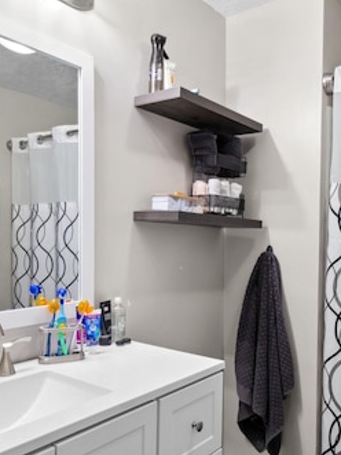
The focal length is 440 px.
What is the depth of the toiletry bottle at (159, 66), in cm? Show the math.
Endpoints: (159, 33), (156, 91)
True size: about 22.8 cm
Size in pixels = sqrt((159 - 156)^2 + (91 - 33)^2) = 58 px
Depth = focal length * true size / size in pixels = 440 * 22.8 / 58 = 173.0 cm
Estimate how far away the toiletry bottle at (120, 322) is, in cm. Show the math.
Endpoints: (118, 296), (119, 341)
True size: about 16.5 cm
Size in pixels = sqrt((119 - 118)^2 + (341 - 296)^2) = 45 px
Depth = focal length * true size / size in pixels = 440 * 16.5 / 45 = 161.3 cm
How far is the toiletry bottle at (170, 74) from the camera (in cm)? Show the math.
Endpoints: (169, 59), (168, 89)
True size: about 11.7 cm
Size in pixels = sqrt((169 - 168)^2 + (89 - 59)^2) = 30 px
Depth = focal length * true size / size in pixels = 440 * 11.7 / 30 = 171.6 cm
